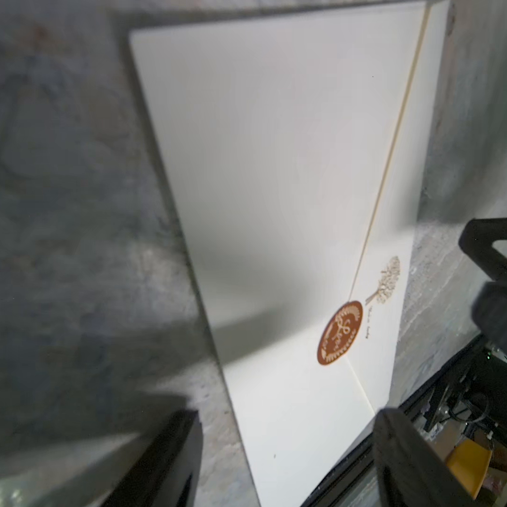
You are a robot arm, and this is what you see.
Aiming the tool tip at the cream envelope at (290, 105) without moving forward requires 0.001 m to the right and 0.081 m up.
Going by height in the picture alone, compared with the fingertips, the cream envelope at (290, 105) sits higher.
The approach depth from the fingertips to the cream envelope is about 0.025 m.
